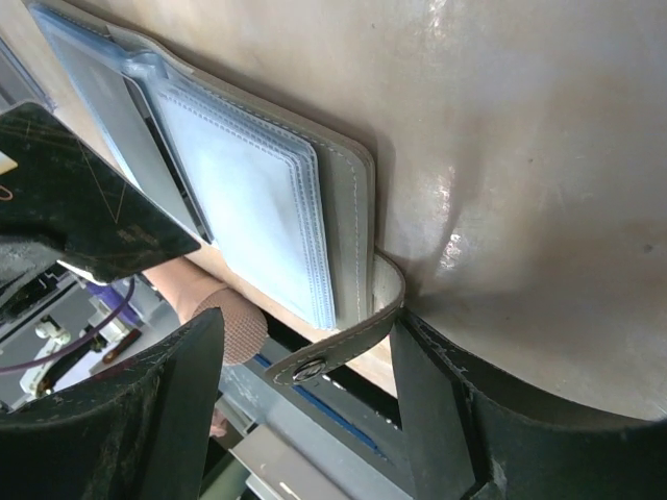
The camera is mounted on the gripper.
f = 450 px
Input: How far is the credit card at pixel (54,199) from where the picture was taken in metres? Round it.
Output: approximately 0.16 m
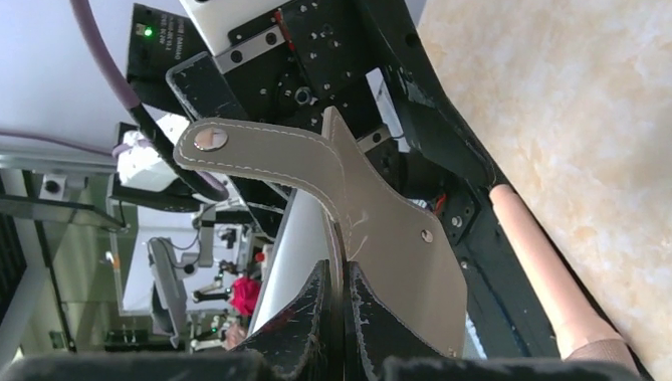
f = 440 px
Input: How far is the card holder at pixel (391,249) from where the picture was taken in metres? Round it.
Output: approximately 0.16 m
